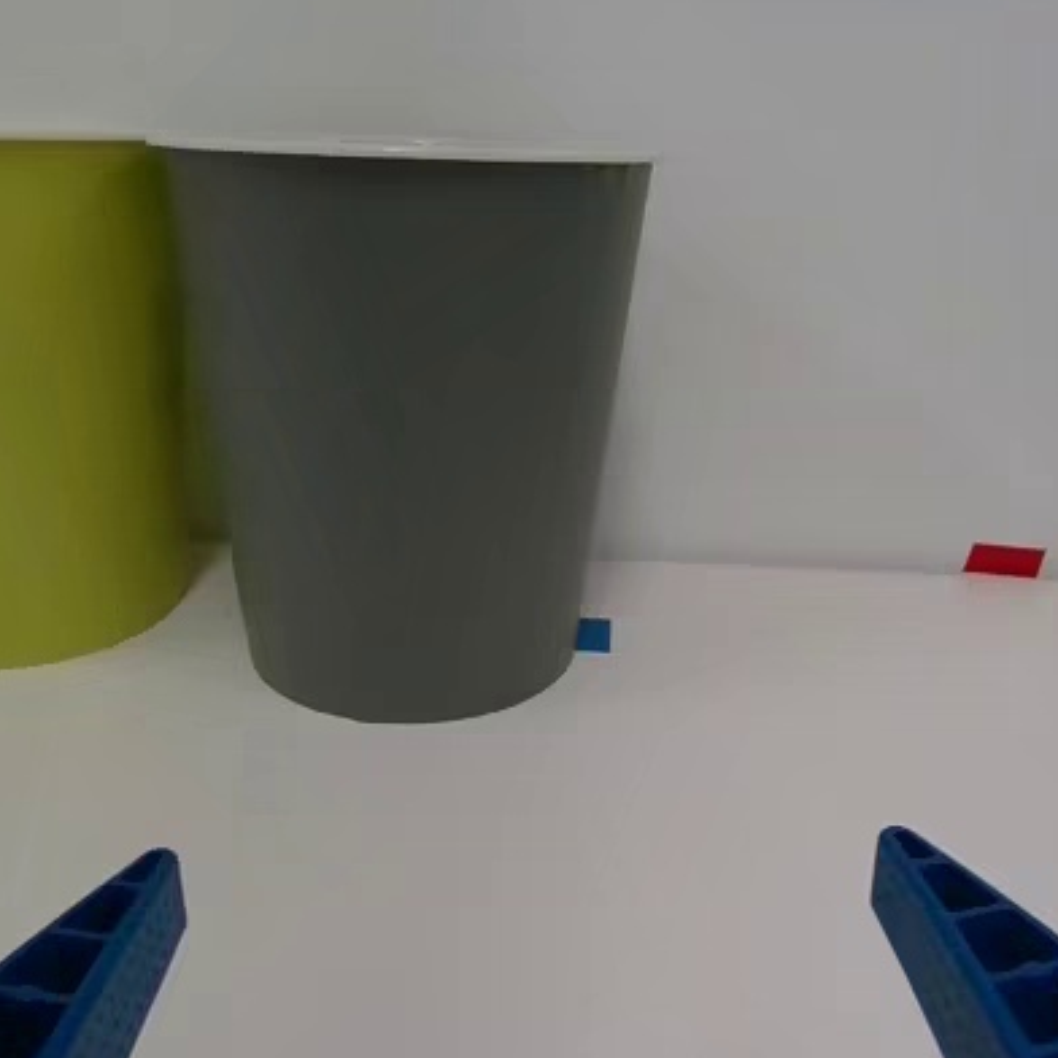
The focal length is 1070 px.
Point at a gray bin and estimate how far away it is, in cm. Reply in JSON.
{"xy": [411, 408], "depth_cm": 39.1}
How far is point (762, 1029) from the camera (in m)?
0.304
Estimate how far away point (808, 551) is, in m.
0.641
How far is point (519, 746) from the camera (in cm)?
44.3
